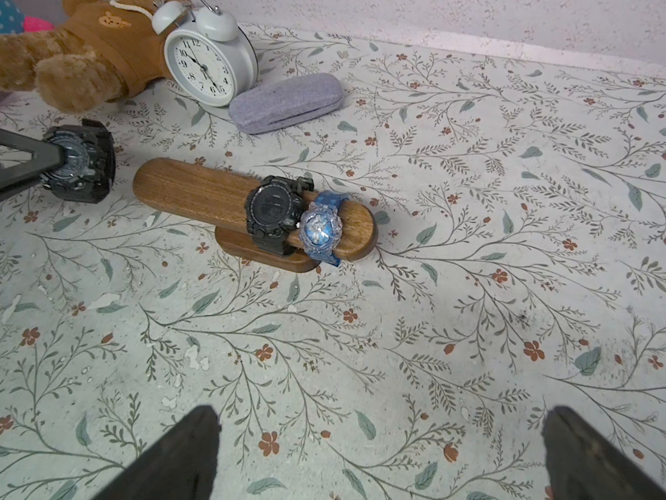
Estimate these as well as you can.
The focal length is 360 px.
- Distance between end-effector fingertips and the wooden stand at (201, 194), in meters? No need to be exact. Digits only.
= 0.32
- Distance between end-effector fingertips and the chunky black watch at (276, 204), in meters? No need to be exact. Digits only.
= 0.26
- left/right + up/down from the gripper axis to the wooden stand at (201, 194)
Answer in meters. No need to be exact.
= 0.18 left, 0.04 down
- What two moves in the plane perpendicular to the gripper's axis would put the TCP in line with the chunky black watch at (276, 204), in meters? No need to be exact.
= 0.10 left, 0.04 down
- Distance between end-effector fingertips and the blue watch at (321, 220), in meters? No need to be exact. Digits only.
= 0.22
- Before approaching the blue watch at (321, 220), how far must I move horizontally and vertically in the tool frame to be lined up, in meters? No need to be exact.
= 0.06 left, 0.04 down
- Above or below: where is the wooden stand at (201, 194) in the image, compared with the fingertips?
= above
